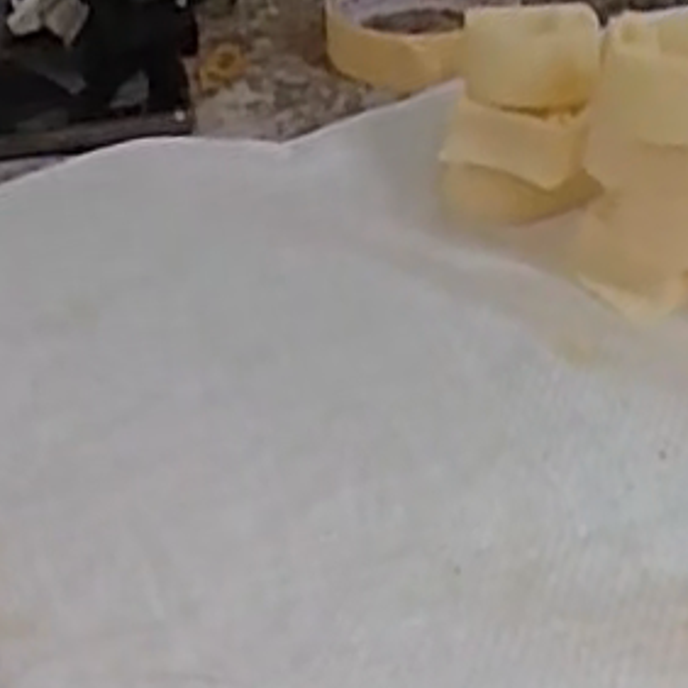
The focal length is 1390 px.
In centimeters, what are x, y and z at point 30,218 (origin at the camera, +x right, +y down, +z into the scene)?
(-11.5, -4.6, 51.1)

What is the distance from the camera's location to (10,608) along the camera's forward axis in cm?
36.6

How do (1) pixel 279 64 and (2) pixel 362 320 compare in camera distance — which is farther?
(1) pixel 279 64

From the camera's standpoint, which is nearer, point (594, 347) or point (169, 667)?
point (169, 667)

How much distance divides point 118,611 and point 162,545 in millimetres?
27

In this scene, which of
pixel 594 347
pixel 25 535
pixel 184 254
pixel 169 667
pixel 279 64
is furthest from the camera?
pixel 279 64

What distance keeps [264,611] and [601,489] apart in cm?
10.4

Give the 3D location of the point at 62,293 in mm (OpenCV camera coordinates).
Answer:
(-97, -17, 478)

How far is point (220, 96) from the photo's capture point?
0.62 meters

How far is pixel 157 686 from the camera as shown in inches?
13.46

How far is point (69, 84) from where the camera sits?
2.181 ft

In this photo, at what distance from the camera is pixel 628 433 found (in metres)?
0.41

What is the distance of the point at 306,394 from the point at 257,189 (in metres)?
0.11

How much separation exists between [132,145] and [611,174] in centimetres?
18.3

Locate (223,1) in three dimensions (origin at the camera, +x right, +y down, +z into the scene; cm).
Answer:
(-6.0, -16.9, 70.7)

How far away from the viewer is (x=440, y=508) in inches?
15.60

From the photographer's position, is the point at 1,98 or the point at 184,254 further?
the point at 1,98

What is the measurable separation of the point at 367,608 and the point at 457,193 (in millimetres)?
205

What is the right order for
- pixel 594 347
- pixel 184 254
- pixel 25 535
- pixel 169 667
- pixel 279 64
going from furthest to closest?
1. pixel 279 64
2. pixel 184 254
3. pixel 594 347
4. pixel 25 535
5. pixel 169 667

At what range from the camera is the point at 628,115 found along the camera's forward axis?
1.427ft

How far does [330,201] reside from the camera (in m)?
0.54

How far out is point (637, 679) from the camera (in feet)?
1.11

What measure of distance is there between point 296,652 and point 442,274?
0.18 m
